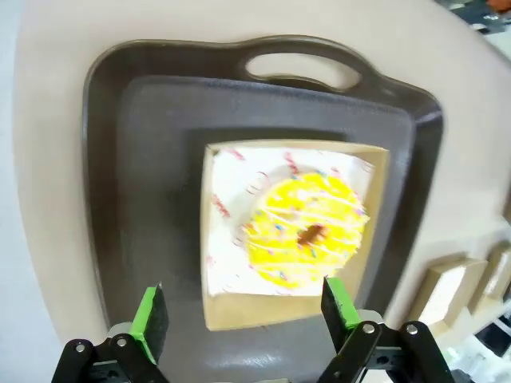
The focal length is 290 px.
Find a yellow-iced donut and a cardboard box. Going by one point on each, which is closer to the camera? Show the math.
Yellow-iced donut: pixel (304, 230), depth ≈ 19.8 cm
Cardboard box: pixel (227, 311), depth ≈ 22.7 cm
Compare the depths: 19.8 < 22.7
Answer: yellow-iced donut
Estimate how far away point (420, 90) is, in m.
0.203
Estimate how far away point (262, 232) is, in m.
0.196
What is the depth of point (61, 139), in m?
0.174
